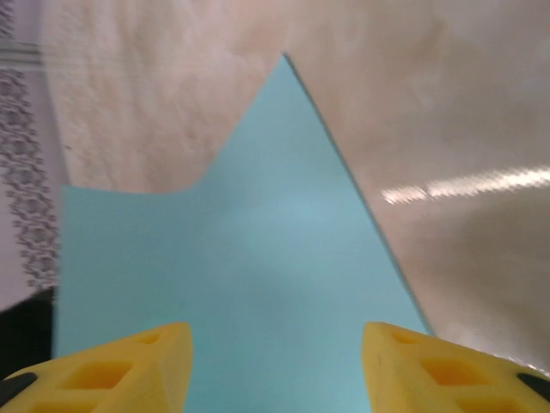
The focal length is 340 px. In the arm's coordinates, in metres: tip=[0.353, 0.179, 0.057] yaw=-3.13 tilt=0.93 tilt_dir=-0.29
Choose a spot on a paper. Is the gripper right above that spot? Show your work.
Paper: at (268, 255)
Going straight down, the gripper lands at: (379, 290)
Gap right in the image ≈ -0.064 m
Gap up in the image ≈ -0.004 m
Image right, in the arm's axes = (cos(yaw), sin(yaw)) = (cos(-3.13), sin(-3.13)) = (-1.000, -0.012)
Image up, in the arm's axes = (-sin(yaw), cos(yaw)) = (0.012, -1.000)
Move = gap right × image right + gap up × image up = -0.064 × (-1.000, -0.012) + (-0.004) × (0.012, -1.000) = (0.064, 0.005) m
New position = tip + move = (0.353, 0.179) + (0.064, 0.005) = (0.417, 0.184) m
Distance to move = √(0.064² + 0.005²) = 0.064 m
Lined up (within 0.02 m)? 0.064 ≥ 0.02, so no
